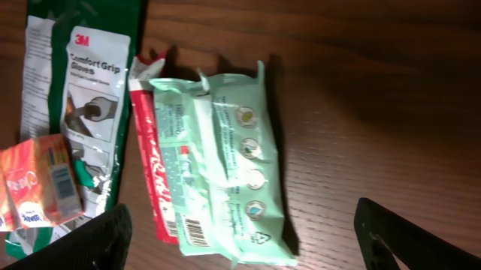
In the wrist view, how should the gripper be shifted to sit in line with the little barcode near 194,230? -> Slide 0.030 metres left and 0.055 metres down.
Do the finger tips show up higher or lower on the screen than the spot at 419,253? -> In the image, the finger tips appear higher than the spot at 419,253.
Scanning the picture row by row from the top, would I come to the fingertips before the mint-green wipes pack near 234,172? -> No.
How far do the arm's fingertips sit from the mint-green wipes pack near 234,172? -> roughly 0.052 metres
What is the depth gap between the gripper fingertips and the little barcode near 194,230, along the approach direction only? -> It's 0.049 metres.
